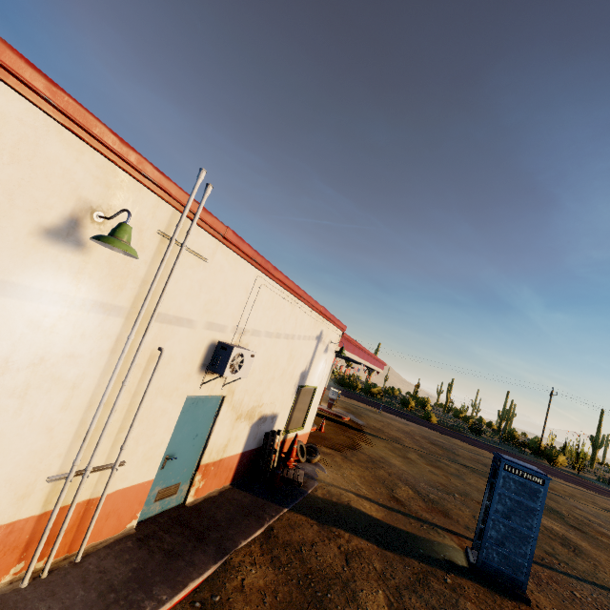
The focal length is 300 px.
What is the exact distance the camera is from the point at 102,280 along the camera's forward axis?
11.6ft

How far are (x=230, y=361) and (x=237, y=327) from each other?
2.74 feet

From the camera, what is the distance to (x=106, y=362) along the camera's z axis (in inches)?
151

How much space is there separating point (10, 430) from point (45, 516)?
1343 mm

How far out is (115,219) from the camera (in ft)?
11.5

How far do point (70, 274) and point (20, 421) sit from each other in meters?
1.60

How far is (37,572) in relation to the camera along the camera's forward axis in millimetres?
3703

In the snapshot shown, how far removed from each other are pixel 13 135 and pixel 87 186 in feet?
2.12

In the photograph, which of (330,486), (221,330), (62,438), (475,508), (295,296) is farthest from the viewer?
(475,508)

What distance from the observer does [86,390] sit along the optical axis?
3.69 metres

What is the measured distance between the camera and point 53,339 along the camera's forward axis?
3.25m

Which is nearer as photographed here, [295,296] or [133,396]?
[133,396]

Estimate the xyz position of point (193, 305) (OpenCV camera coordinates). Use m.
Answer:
(-1.78, 0.01, 4.88)

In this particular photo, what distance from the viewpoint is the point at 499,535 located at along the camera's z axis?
23.5 feet

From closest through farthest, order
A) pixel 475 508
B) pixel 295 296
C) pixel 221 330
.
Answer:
pixel 221 330, pixel 295 296, pixel 475 508

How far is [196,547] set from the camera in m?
4.98

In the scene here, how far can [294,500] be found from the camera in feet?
25.1

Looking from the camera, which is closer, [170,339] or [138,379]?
[138,379]

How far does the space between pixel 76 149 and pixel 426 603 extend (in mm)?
8702

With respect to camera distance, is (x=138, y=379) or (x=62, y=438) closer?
(x=62, y=438)

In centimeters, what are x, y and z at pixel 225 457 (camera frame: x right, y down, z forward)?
(-178, 342, 682)

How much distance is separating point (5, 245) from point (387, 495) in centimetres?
1151

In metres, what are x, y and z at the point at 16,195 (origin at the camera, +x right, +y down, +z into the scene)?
(-2.57, -0.97, 2.71)
